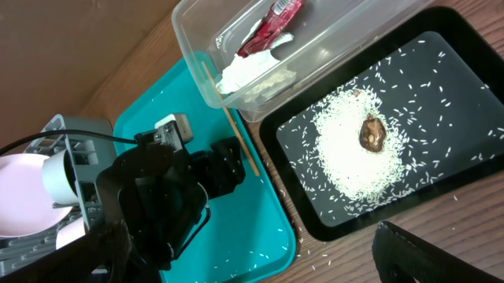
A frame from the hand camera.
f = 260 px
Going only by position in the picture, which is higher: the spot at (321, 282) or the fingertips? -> the fingertips
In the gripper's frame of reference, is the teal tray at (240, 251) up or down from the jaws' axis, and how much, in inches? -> down by 10.4 in
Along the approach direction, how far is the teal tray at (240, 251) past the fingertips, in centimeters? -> approx. 22.9 cm
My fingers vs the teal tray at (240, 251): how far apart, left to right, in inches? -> left by 0.6 in
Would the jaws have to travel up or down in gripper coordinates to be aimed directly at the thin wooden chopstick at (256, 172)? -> down
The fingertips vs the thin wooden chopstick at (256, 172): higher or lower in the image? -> lower
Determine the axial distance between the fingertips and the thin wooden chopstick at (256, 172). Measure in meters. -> approx. 0.277 m
